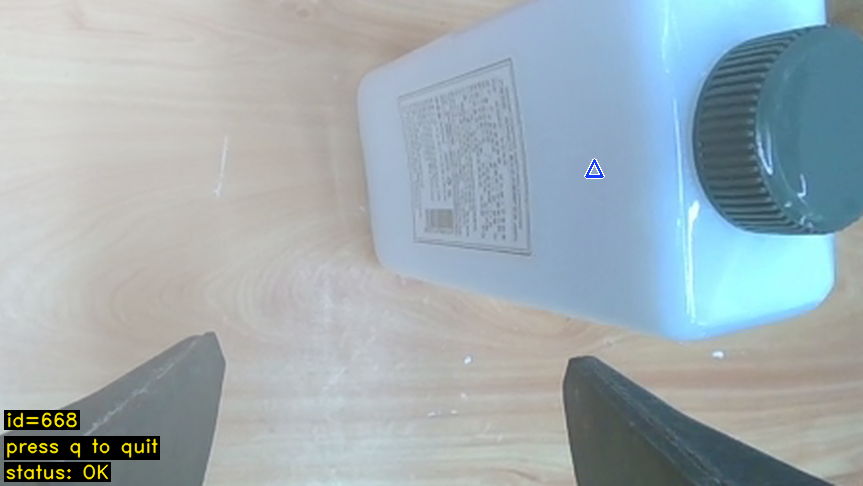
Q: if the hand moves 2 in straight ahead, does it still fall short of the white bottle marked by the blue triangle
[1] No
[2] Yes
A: 1
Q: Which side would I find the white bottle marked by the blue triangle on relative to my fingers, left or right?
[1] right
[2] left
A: 1
